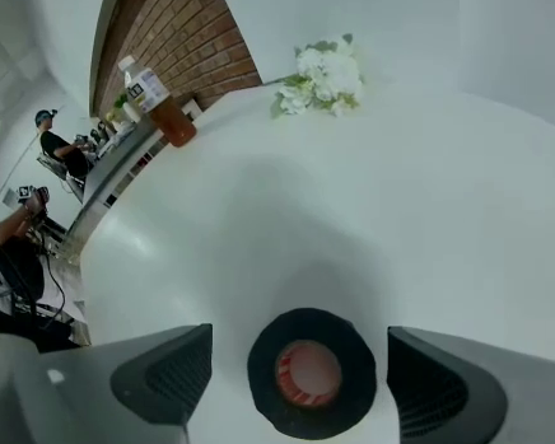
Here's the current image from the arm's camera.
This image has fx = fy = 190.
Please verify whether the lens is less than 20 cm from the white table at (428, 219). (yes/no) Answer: Yes
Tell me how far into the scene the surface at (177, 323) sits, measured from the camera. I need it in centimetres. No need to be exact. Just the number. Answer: 17
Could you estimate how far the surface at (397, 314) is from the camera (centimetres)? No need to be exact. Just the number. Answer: 10
